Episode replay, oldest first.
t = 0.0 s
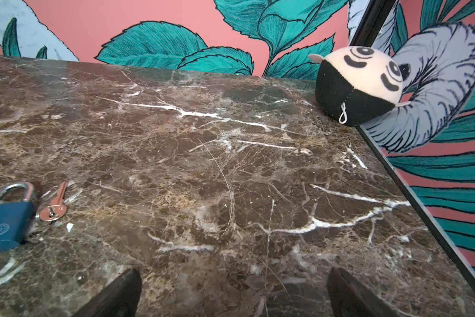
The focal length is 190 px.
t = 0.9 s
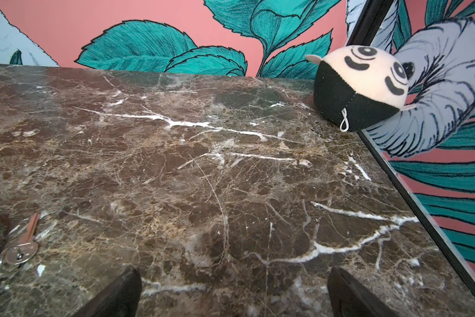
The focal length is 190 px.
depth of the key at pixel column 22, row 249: 15.3 cm
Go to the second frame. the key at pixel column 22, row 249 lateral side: Left
